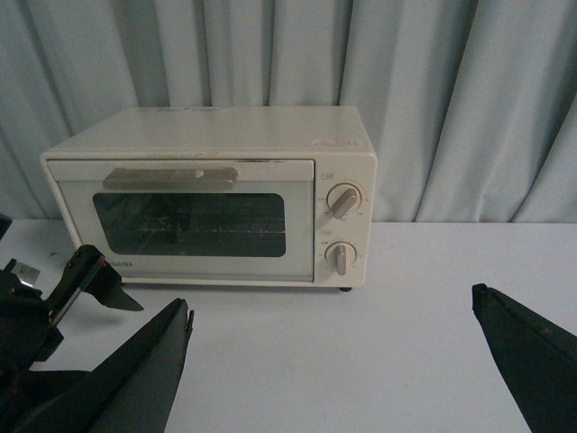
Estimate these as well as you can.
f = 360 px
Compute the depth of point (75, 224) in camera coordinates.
From where the picture was taken, point (75, 224) is about 16.7 in away.
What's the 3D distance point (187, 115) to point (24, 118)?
The distance of point (187, 115) from point (24, 118) is about 11.2 in.
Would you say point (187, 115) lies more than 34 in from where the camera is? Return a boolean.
False
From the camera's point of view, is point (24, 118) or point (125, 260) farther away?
Comparing how far point (125, 260) and point (24, 118) are from the camera, the farther is point (24, 118).
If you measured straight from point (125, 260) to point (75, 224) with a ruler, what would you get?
The estimated distance from point (75, 224) to point (125, 260) is 2.8 in.
